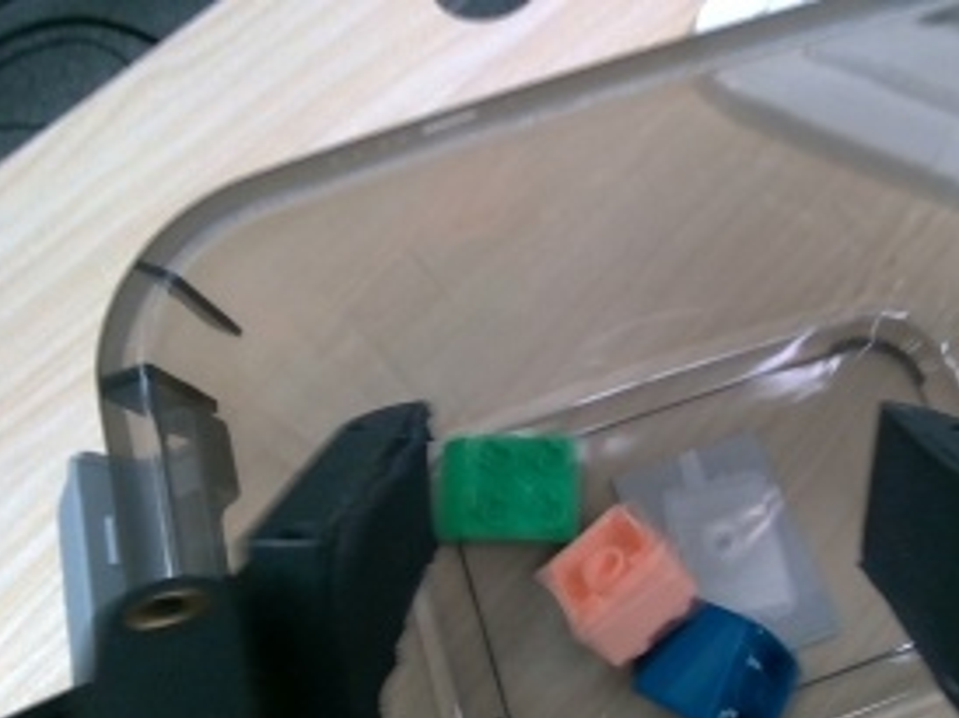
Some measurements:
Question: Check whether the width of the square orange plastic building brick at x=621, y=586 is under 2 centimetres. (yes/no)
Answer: no

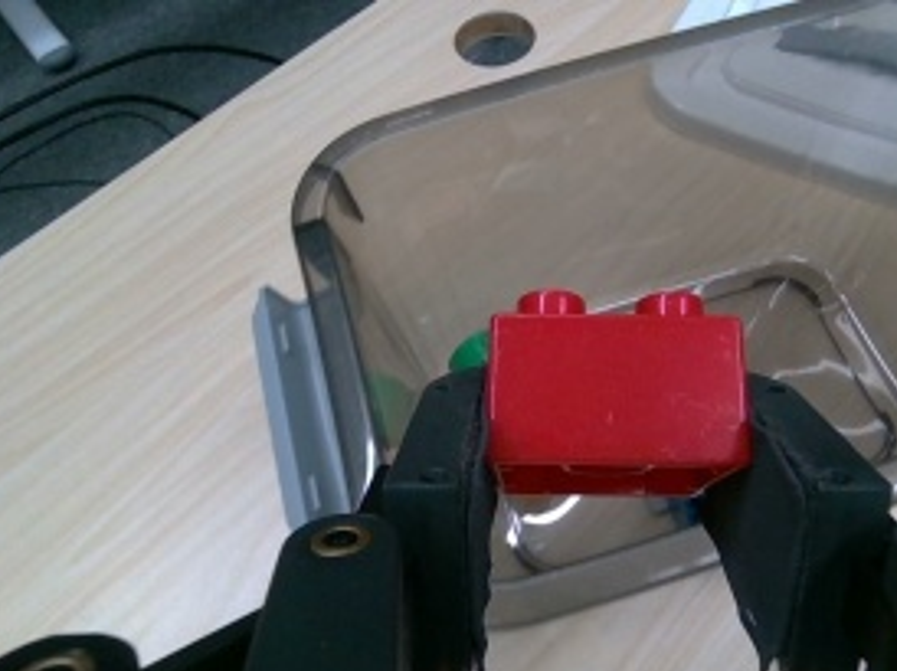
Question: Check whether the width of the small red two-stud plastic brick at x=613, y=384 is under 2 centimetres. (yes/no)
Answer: no

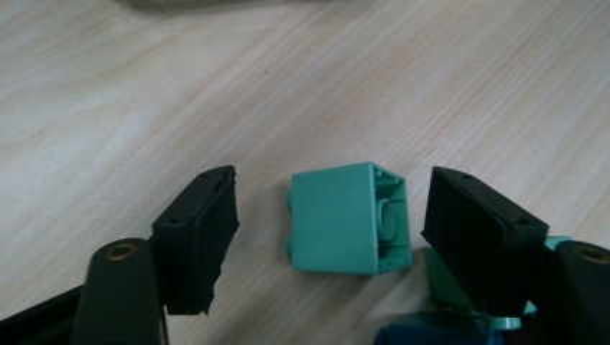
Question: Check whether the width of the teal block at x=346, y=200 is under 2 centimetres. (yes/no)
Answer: no

